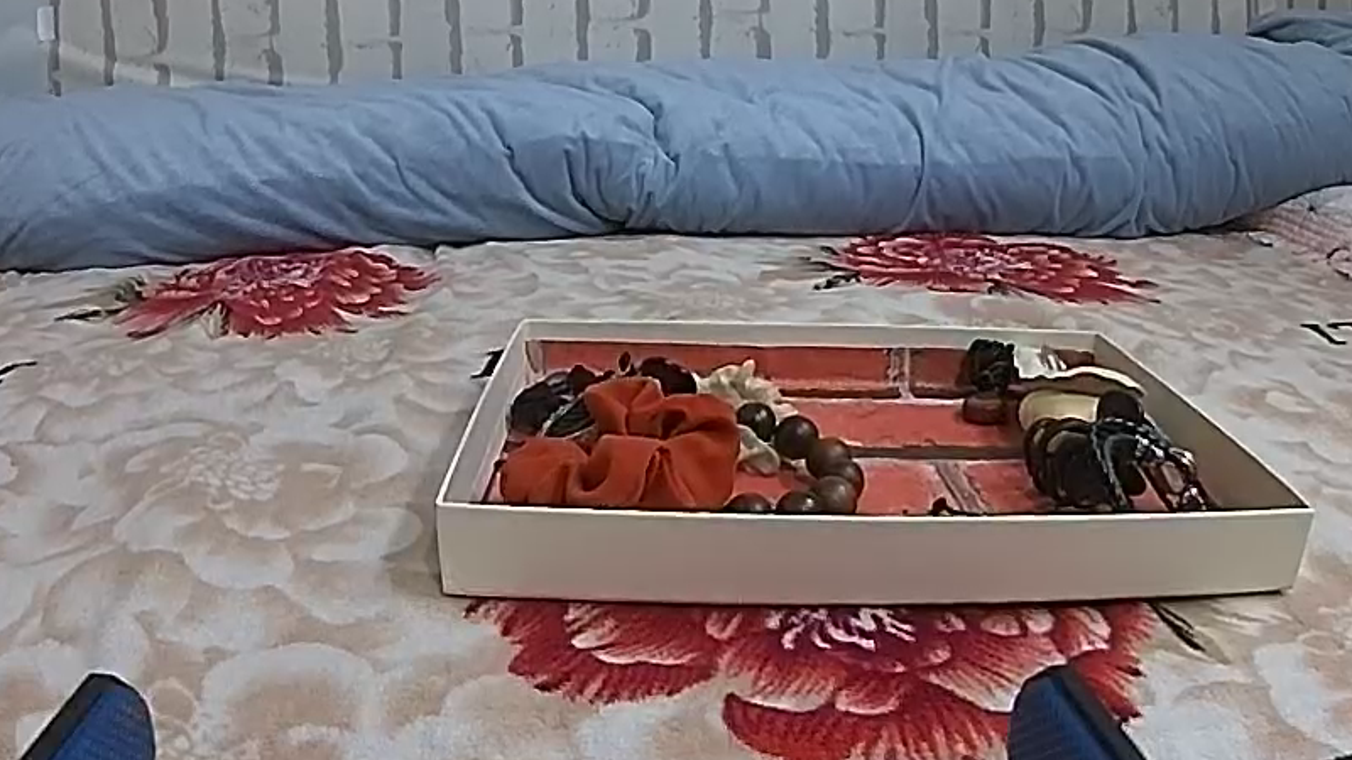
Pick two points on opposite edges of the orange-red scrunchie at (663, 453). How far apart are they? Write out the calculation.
True size ≈ 7.8 cm
Edges: (529, 439), (738, 446)
Size in the image = √((738 - 529)² + (446 - 439)²) = 209 px
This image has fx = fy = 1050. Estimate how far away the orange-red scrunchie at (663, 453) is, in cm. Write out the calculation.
Distance from the camera = focal length × true size / size in the image = 1050 × 7.8 / 209 = 39.2 cm
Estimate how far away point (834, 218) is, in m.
0.938
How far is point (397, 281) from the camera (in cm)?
84.2
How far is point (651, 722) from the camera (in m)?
0.290
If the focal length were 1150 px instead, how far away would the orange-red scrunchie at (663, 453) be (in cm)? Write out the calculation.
Distance from the camera = focal length × true size / size in the image = 1150 × 7.8 / 209 = 42.9 cm
